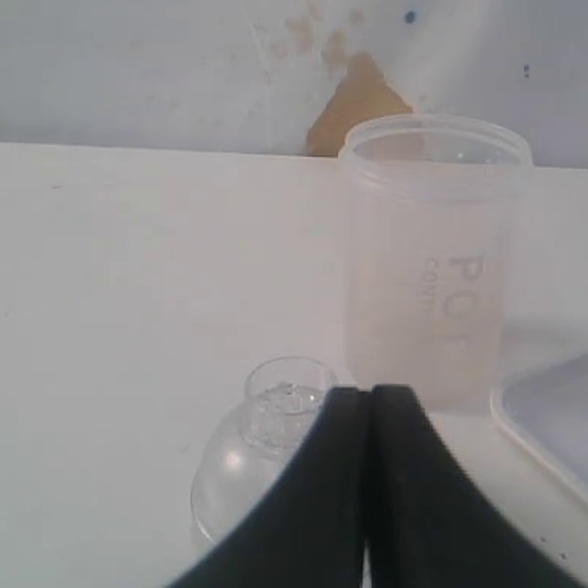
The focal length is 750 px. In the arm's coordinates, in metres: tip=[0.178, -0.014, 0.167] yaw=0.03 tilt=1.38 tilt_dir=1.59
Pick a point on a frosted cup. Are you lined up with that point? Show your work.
Frosted cup: at (436, 185)
Where the gripper would land if it went straight down: below the image
Gap right in the image ≈ 0.040 m
Gap up in the image ≈ 0.223 m
Image right, in the arm's axes = (cos(yaw), sin(yaw)) = (cos(0.03), sin(0.03)) = (1.000, 0.030)
Image up, in the arm's axes = (-sin(yaw), cos(yaw)) = (-0.030, 1.000)
Move = gap right · image right + gap up · image up = 0.040 · (1.000, 0.030) + 0.223 · (-0.030, 1.000) = (0.033, 0.224) m
Target = tip + move = (0.178, -0.014) + (0.033, 0.224) = (0.211, 0.210) m
Distance to move = √(0.033² + 0.224²) = 0.226 m
Lined up (within 0.02 m)? 0.226 ≥ 0.02, so no
